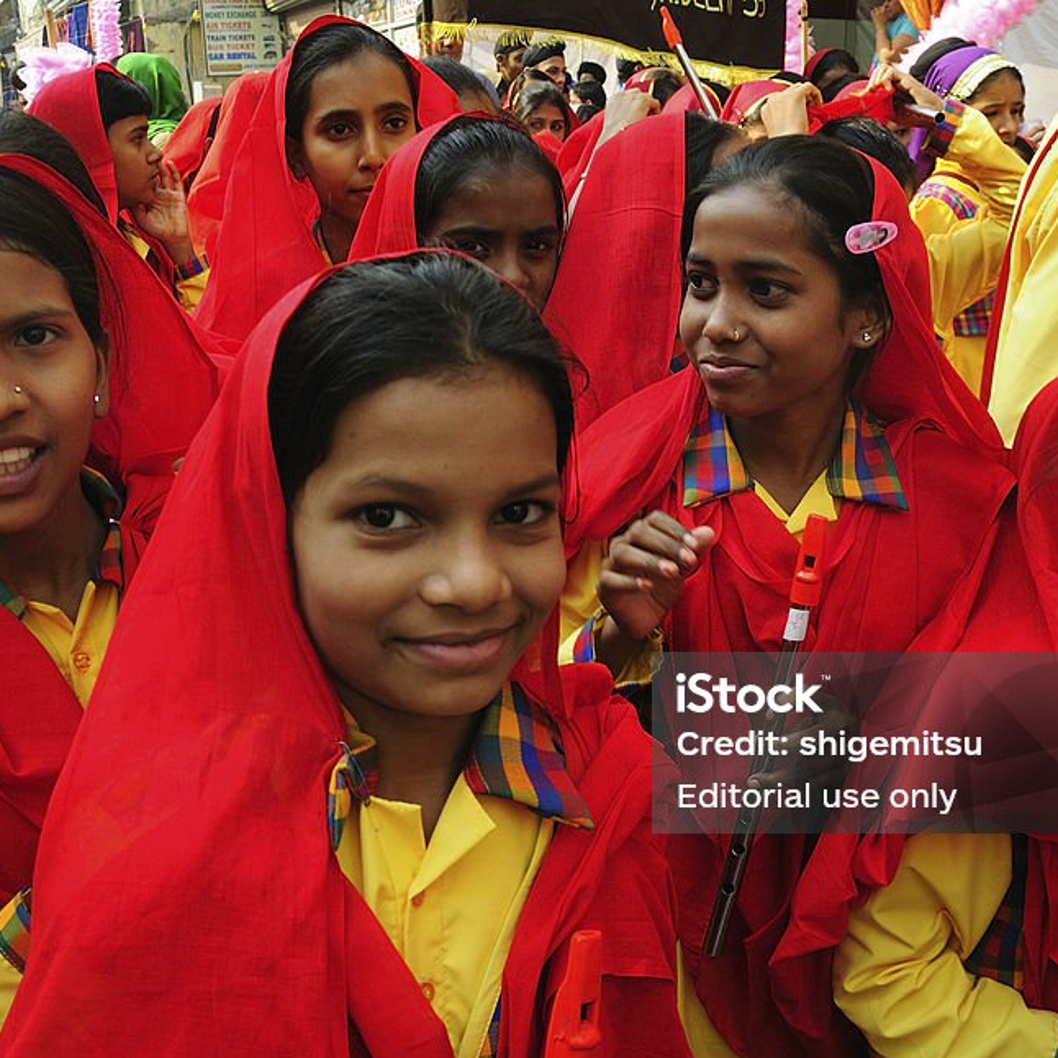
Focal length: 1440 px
[request] Is the red scarf draped over shoulder near 852,601 more distant from the camera than 70 centimetres? (Y/N)
[reply] Y.
[request] Is the spot at pixel 791,718 more distant from the camera than 62 centimetres? (Y/N)
[reply] Y.
[request] Is the girl in red headscarf near 311,166 more distant from the camera than 300 centimetres? (Y/N)
[reply] N.
[request] Is the spot at pixel 1032,796 more distant from the camera than 56 centimetres? (Y/N)
[reply] Y.
